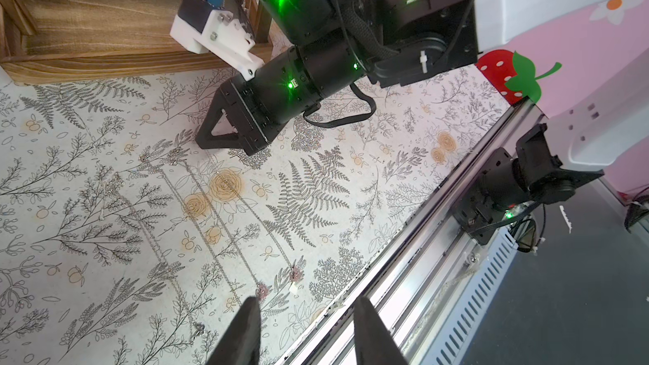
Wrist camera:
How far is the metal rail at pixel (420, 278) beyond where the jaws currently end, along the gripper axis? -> ~7.7in
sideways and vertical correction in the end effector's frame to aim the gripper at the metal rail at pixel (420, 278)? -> 5.6in to the right; 8.8in down
